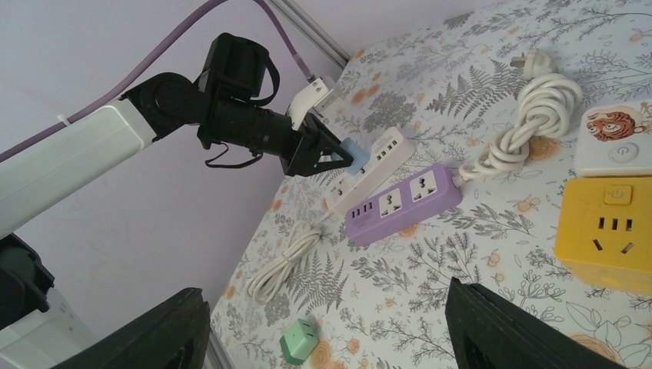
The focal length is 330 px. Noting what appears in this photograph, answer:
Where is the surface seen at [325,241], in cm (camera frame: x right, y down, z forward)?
(-0.3, 8.7, 53.8)

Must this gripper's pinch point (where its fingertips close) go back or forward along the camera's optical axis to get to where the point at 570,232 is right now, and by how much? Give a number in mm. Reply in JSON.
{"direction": "forward", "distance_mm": 117}

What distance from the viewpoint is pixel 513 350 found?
0.222ft

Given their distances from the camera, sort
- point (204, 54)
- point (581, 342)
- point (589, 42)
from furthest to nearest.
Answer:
1. point (204, 54)
2. point (589, 42)
3. point (581, 342)

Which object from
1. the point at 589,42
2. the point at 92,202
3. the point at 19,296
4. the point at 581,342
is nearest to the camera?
the point at 581,342

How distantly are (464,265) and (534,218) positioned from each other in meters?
0.082

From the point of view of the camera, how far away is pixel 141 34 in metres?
0.613

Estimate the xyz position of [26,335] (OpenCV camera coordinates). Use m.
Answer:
(-0.295, 0.145, 0.322)

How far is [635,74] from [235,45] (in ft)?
1.371

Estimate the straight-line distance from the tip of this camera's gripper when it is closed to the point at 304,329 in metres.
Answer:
0.388

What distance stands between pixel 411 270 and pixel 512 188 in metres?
0.144

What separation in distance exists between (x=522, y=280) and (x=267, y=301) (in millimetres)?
407

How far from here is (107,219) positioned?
62.7cm

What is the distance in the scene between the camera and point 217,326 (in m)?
0.660

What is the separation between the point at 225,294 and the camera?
0.697 meters

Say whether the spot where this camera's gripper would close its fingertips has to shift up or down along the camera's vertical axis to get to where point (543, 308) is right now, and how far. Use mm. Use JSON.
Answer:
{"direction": "down", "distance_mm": 70}

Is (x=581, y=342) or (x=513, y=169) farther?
(x=513, y=169)

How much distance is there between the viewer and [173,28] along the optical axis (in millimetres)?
640

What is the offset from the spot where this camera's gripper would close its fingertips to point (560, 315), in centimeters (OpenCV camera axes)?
(18.9, 7.1, 17.3)

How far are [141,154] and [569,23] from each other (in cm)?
71.4

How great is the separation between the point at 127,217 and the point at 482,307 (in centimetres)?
71.2

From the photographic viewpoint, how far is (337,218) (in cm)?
54.3

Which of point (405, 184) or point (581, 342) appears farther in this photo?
point (405, 184)

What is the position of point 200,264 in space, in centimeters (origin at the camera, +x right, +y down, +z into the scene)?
(-28.4, 17.1, 73.5)

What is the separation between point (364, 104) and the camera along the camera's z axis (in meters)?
0.654

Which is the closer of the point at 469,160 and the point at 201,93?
the point at 201,93

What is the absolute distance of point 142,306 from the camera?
684 millimetres
